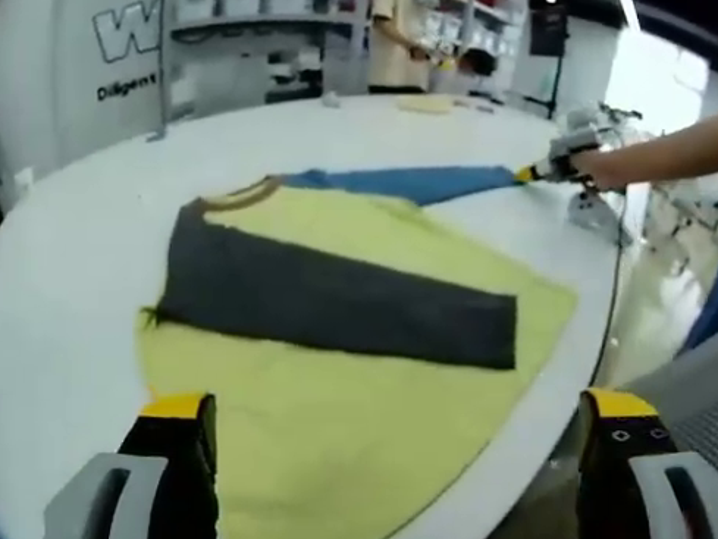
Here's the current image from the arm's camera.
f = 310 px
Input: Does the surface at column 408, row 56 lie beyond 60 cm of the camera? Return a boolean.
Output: true
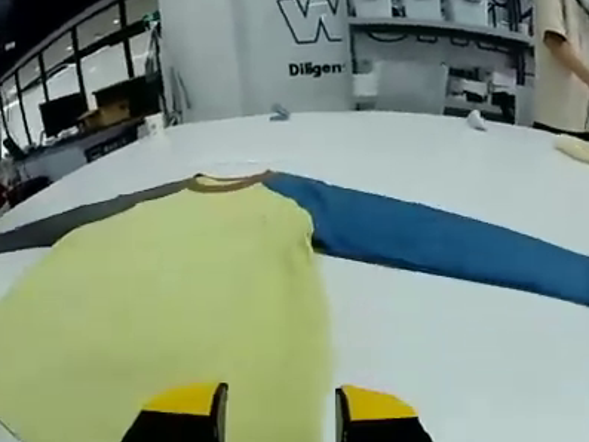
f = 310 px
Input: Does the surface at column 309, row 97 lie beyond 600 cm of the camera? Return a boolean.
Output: false
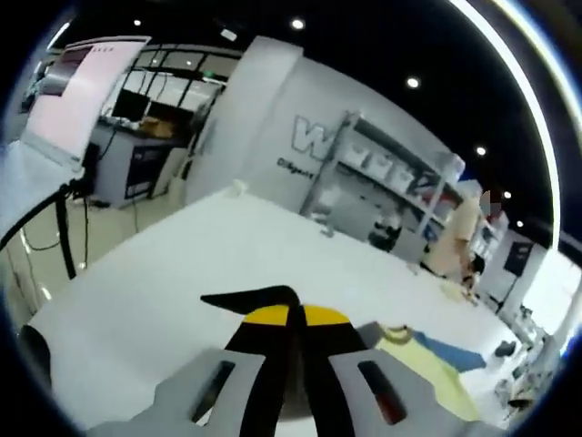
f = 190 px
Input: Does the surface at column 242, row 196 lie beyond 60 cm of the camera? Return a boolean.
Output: true
